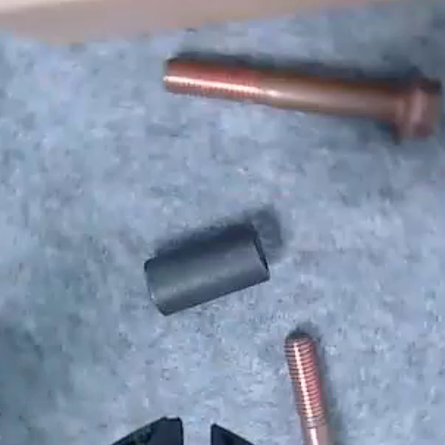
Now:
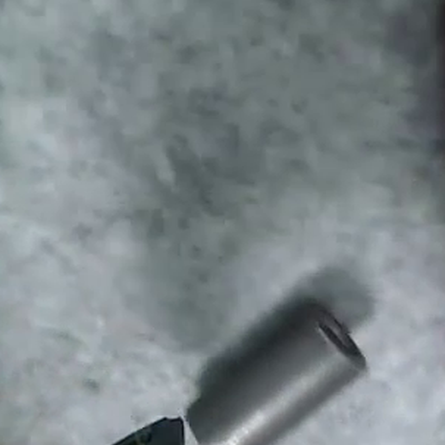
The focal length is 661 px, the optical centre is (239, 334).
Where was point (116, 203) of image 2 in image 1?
[121, 413]
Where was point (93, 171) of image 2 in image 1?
[111, 396]
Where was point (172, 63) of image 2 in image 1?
[155, 353]
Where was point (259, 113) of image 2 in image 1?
[197, 379]
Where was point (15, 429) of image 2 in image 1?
out of view
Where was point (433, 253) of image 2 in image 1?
out of view
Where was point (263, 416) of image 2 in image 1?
out of view
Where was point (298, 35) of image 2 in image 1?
[217, 347]
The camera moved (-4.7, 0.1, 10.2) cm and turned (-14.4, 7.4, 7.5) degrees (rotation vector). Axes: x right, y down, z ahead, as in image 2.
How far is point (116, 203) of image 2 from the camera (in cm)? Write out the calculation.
Same point in image 1: (121, 413)
Lens distortion: small
Corrected for the turn = (121, 413) rotated by (14.4, -7.4, -7.5) degrees = (31, 267)
Disparity in x = 31 − 116 = -85 px
Pixels from centre = 31 − 239 = -208 px
Depth = (focal length × move right − pixels from centre × move ahead) ÷ disparity = (661 × (-4.7) − (-208) × 10.2) ÷ (-85) = (-3106.7 − (-2121.6)) ÷ (-85) = -985.1 ÷ (-85) = 11.6 cm
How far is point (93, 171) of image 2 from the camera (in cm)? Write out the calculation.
Same point in image 1: (111, 396)
Lens distortion: small
Corrected for the turn = (111, 396) rotated by (14.4, -7.4, -7.5) degrees = (17, 251)
Disparity in y = 251 − 171 = 80 px
Pixels from centre = 251 − 334 = -83 px
Depth = (focal length × move down − pixels from centre × move ahead) ÷ disparity = (661 × 0.1 − (-83) × 10.2) ÷ 80 = (66.1 − (-846.6)) ÷ 80 = 912.7 ÷ 80 = 11.4 cm
